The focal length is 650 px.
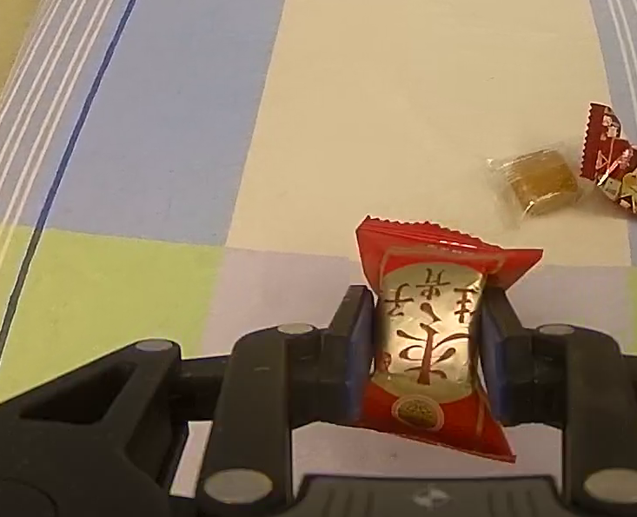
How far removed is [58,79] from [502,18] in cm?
20.5

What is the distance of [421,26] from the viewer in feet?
0.894

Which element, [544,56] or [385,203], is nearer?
[385,203]

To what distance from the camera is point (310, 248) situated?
22.8 centimetres

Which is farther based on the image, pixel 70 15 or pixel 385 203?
pixel 70 15

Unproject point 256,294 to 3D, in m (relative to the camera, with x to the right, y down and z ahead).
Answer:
(-0.021, 0.012, 0.222)

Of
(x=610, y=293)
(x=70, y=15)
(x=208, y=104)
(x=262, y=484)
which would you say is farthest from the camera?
(x=70, y=15)

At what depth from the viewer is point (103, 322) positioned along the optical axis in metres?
0.220

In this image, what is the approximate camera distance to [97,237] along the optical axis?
23.4 cm

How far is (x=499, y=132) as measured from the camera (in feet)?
0.806

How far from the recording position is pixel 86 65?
0.273 m

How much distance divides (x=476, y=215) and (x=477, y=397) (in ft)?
0.348

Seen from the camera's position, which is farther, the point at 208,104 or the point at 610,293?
the point at 208,104

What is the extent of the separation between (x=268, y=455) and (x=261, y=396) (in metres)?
0.014

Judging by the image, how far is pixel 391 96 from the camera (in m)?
0.256

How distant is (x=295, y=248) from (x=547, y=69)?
5.28 inches

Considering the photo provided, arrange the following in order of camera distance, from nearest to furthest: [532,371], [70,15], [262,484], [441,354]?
[262,484] < [532,371] < [441,354] < [70,15]

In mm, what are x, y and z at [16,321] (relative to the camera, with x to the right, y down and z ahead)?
(-112, 27, 221)

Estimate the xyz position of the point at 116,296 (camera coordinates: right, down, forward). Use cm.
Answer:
(-7.2, 1.5, 22.4)

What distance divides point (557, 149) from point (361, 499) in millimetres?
209

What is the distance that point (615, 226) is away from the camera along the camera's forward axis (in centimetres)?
22.4

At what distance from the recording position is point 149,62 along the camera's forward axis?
27.1 centimetres

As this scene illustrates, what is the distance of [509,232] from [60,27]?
0.227 metres
